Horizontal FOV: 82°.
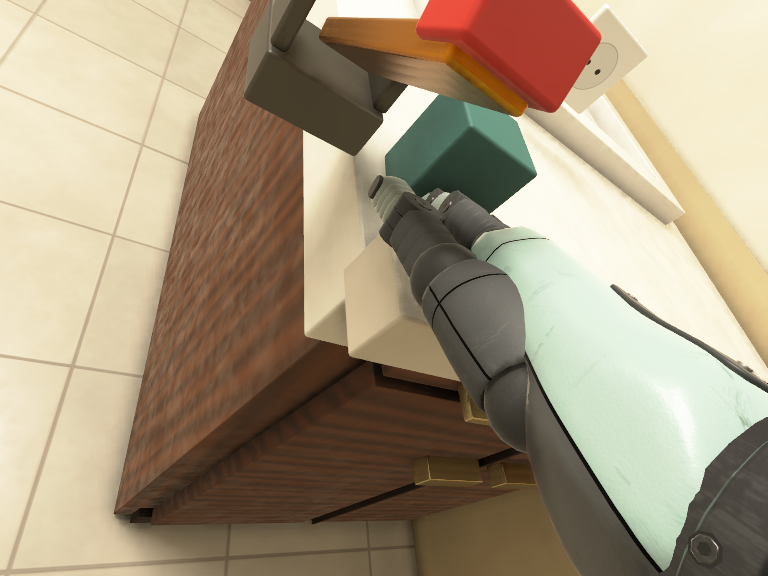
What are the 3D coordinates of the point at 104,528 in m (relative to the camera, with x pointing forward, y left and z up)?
(0.792, 0.501, -0.431)

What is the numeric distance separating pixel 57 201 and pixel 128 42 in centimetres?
74.5

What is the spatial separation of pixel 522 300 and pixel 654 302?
460 mm

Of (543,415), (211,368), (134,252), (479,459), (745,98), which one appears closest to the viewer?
(543,415)

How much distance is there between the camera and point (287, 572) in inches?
36.96

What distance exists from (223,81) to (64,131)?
427 mm

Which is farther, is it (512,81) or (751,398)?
(512,81)

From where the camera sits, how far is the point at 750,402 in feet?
0.23

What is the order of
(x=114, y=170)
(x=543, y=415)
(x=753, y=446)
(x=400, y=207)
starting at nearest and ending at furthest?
(x=753, y=446) → (x=543, y=415) → (x=400, y=207) → (x=114, y=170)

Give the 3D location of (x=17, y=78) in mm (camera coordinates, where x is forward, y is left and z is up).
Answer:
(1145, 950, 543)

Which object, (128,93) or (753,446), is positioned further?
(128,93)

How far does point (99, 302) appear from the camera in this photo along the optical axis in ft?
3.23

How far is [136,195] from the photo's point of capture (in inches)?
46.64

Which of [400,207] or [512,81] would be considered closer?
[512,81]

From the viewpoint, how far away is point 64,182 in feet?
3.54

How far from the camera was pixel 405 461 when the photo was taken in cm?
58.6

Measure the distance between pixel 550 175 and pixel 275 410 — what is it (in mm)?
391

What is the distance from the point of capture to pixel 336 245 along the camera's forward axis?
0.24 m

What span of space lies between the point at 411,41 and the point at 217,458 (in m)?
0.60

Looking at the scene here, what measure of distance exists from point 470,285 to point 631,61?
48.6 centimetres

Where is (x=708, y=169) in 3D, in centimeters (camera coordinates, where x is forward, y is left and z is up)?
(83.8, -61.5, 22.5)

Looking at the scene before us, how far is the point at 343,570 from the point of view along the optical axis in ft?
3.32

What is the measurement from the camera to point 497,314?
0.10 meters
